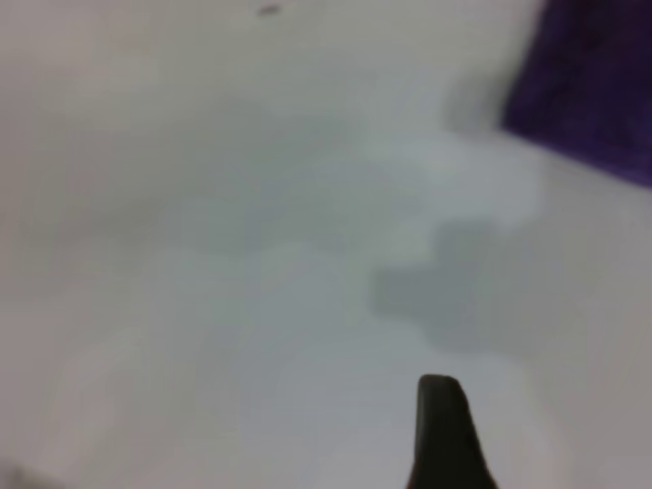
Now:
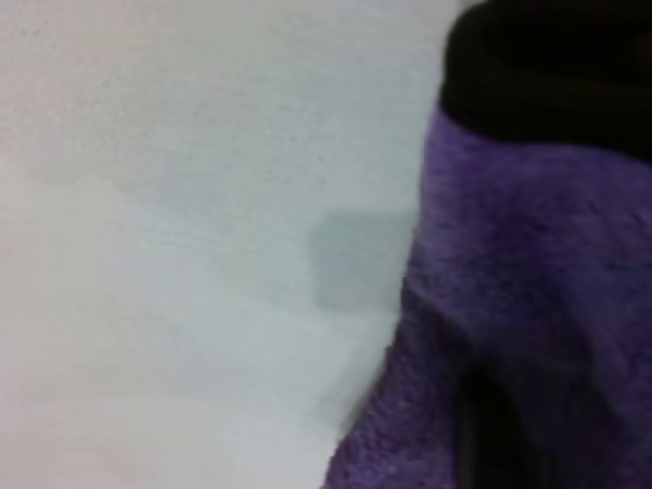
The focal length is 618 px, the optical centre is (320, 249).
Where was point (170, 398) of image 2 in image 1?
[369, 152]
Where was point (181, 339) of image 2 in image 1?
[383, 98]
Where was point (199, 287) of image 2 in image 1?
[398, 55]
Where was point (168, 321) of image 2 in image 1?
[377, 86]
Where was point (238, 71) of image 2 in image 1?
out of view
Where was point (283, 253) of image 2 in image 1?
[449, 19]
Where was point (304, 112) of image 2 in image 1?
out of view
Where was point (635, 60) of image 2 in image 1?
out of view
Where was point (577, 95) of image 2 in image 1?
out of view
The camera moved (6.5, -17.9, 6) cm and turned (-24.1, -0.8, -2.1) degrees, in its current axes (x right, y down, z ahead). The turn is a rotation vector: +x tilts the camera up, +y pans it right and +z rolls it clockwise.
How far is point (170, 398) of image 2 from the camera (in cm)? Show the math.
Same point in image 1: (369, 152)
Lens distortion: small
With the camera's turn undone = (369, 152) rotated by (24.1, 0.8, 2.1) degrees = (397, -150)
Shift in y = -150 - 398 = -548 px
Pixels from centre = -150 - 249 = -399 px
Depth = (focal length * move down - pixels from centre * move ahead) / shift = (618 * (-17.9) - (-399) * 6) / (-548) = (-11062.2 - (-2394)) / (-548) = -8668.2 / (-548) = 15.8 cm
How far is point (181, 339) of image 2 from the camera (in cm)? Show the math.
Same point in image 1: (383, 98)
Lens distortion: small
With the camera's turn undone = (383, 98) rotated by (24.1, 0.8, 2.1) degrees = (420, -228)
Shift in y = -228 - 339 = -567 px
Pixels from centre = -228 - 249 = -477 px
Depth = (focal length * move down - pixels from centre * move ahead) / shift = (618 * (-17.9) - (-477) * 6) / (-567) = (-11062.2 - (-2862)) / (-567) = -8200.2 / (-567) = 14.5 cm
